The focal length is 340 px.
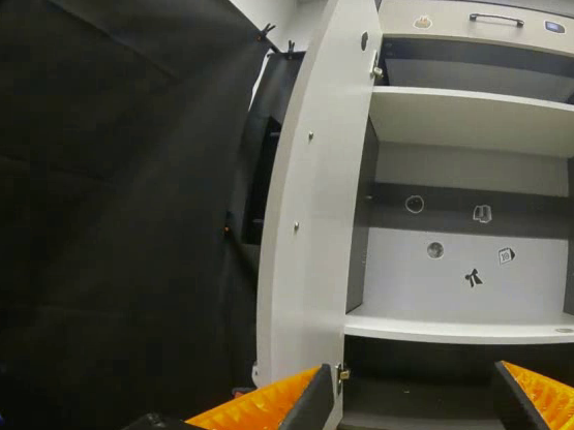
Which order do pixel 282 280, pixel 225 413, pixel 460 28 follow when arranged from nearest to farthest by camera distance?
pixel 225 413 < pixel 282 280 < pixel 460 28

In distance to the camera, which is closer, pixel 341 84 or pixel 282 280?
pixel 282 280

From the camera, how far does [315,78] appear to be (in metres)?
0.294

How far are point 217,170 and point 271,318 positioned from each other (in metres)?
0.744

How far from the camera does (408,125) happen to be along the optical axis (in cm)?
61.7

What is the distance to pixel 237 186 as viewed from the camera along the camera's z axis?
0.980m

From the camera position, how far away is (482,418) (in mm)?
366

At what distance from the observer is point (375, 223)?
717mm

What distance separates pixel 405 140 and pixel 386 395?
2.009ft

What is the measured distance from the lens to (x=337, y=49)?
0.336 meters

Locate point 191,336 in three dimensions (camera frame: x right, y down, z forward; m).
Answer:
(-0.282, 0.345, 0.810)

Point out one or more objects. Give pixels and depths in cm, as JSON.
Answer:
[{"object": "shoe cabinet", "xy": [480, 122], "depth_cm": 52.0}, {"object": "low bottom shelf", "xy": [412, 417], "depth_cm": 40.9}]

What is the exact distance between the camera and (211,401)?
81.5 centimetres

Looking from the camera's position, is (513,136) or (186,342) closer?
(513,136)

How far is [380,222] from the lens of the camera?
71.4cm

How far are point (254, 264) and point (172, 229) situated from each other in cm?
25.7

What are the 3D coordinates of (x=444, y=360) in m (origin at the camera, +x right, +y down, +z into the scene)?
(0.301, 0.352, 0.571)

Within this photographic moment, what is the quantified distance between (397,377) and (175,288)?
1.872 feet
